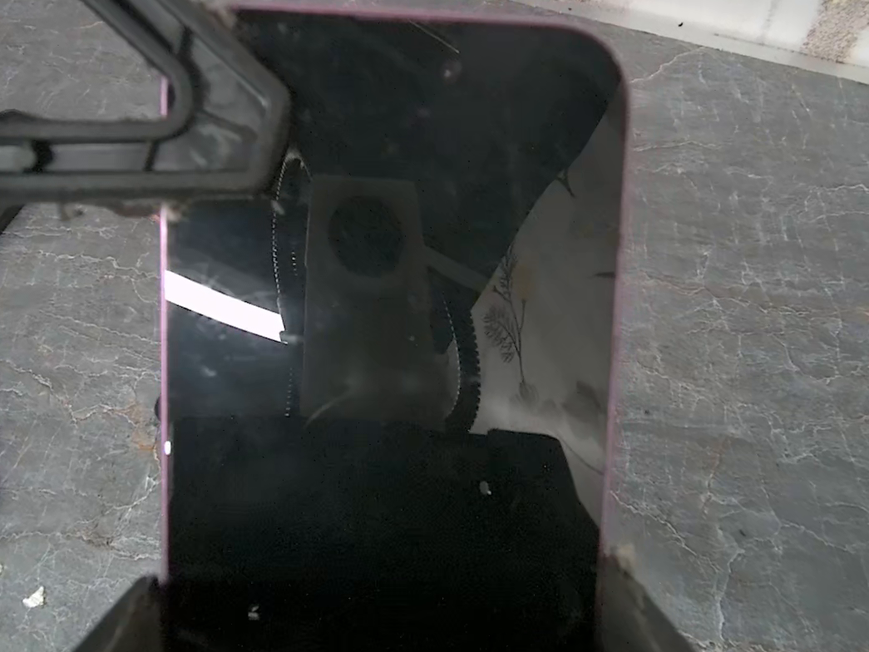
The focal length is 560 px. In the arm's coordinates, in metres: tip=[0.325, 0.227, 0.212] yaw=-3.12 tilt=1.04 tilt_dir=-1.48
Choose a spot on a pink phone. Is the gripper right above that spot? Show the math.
Pink phone: at (386, 327)
Spot straight below the gripper: (369, 609)
Gap right in the image: about 0.006 m
Gap up in the image: about 0.034 m
Image right, in the arm's axes = (cos(yaw), sin(yaw)) = (cos(-3.12), sin(-3.12)) = (-1.000, -0.022)
Image up, in the arm's axes = (-sin(yaw), cos(yaw)) = (0.022, -1.000)
Move = gap right * image right + gap up * image up = 0.006 * (-1.000, -0.022) + 0.034 * (0.022, -1.000) = (-0.005, -0.034) m
Goal = tip + move = (0.325, 0.227) + (-0.005, -0.034) = (0.320, 0.193) m
Length of the move = sqrt((-0.005)^2 + (-0.034)^2) = 0.034 m
Lined up (within 0.02 m)? 0.034 >= 0.02, so no
